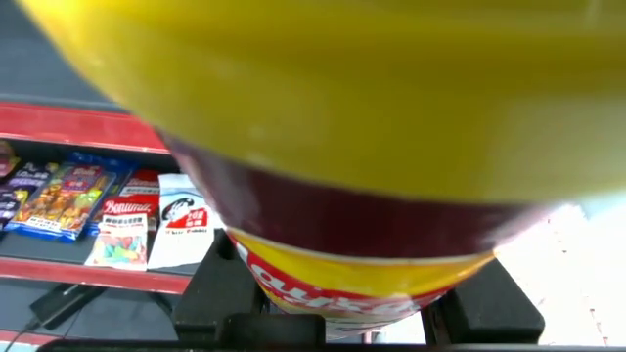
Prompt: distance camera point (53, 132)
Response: 36.7 cm

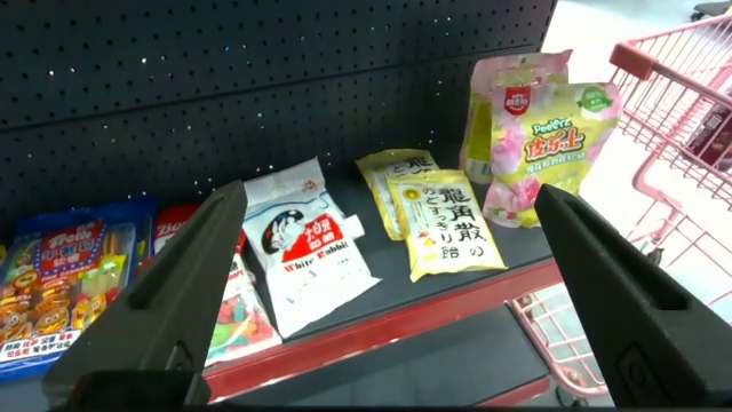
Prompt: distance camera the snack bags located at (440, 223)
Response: 53.7 cm

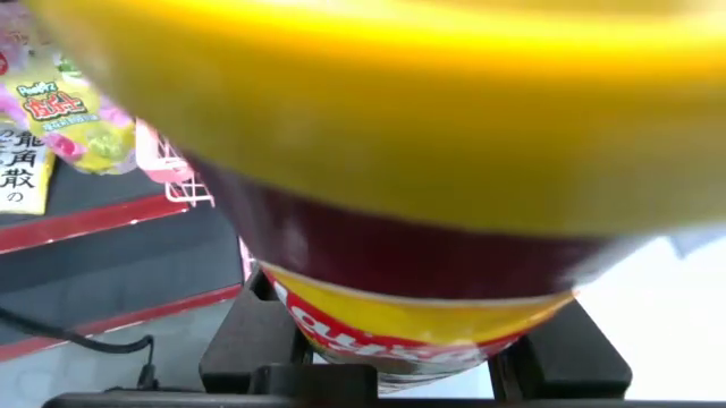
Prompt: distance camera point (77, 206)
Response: 58.5 cm

